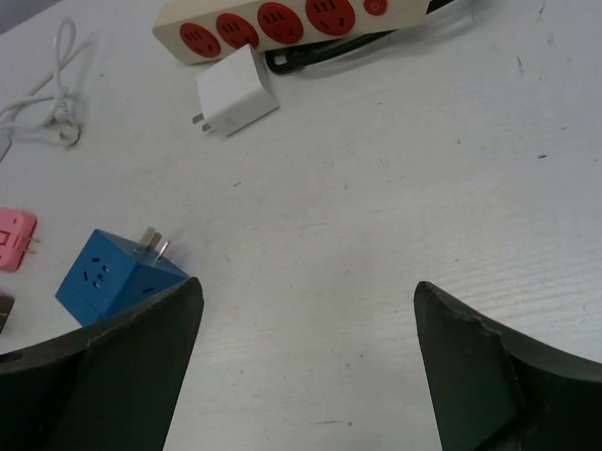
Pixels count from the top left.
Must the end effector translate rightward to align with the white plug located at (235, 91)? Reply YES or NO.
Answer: NO
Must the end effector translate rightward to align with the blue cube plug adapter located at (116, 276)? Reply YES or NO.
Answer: NO
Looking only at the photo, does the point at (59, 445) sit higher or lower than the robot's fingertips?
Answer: In the photo, the point at (59, 445) appears lower than the robot's fingertips.
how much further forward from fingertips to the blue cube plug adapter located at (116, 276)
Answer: Looks like 7.1 cm.
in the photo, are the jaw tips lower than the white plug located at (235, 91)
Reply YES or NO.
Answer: YES.
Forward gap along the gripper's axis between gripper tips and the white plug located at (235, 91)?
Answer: About 21.1 cm.
